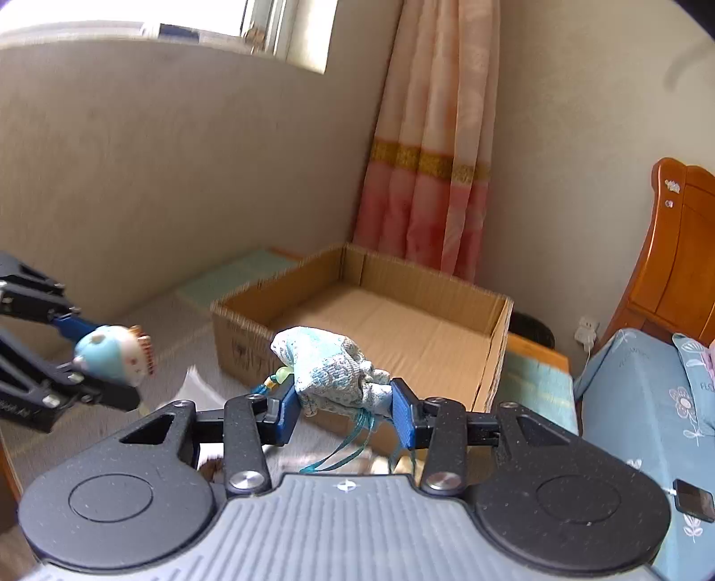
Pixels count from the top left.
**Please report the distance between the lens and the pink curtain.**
0.802 meters.

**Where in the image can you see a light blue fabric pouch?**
(x=330, y=371)

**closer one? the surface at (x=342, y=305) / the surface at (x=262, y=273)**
The surface at (x=342, y=305) sits closer.

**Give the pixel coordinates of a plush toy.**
(x=114, y=355)

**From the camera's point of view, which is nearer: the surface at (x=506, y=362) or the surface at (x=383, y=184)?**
The surface at (x=506, y=362), it seems.

